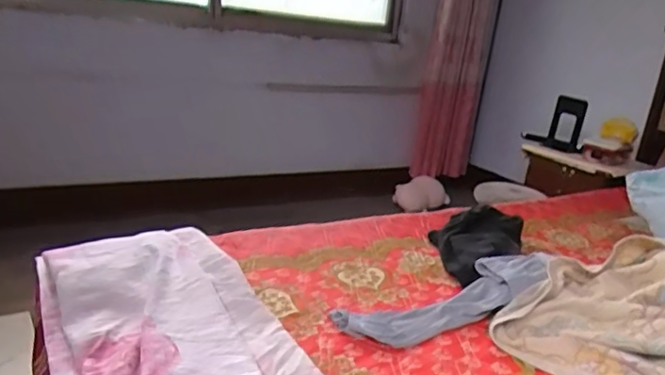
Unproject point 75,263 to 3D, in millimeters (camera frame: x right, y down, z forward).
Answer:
(-452, 133, 978)

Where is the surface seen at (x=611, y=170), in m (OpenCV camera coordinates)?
(1.213, -0.076, 2.413)

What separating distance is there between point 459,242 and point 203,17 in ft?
4.664

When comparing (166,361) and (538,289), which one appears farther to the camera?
(538,289)

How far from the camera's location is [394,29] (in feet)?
8.838

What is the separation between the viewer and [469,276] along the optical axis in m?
1.135

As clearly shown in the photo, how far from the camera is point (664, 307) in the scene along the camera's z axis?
0.914 m

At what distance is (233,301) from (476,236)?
0.646 meters

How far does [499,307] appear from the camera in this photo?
3.419ft

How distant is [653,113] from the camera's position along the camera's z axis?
2527mm

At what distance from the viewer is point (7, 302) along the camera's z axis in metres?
1.749

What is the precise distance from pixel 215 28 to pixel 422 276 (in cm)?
152.4

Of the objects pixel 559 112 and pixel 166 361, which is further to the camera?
pixel 559 112

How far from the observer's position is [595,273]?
1091 millimetres

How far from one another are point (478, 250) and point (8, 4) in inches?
64.23

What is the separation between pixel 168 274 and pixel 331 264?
1.198 feet

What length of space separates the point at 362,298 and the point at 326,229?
0.366 meters

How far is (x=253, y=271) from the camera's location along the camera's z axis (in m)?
1.098

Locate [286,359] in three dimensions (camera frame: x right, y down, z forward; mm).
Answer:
(-66, 250, 807)

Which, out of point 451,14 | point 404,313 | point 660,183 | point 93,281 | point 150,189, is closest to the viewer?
point 93,281

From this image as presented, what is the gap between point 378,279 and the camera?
115.6 cm

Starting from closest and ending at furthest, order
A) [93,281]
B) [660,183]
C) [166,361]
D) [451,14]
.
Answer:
[166,361], [93,281], [660,183], [451,14]

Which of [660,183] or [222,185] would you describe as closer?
[660,183]
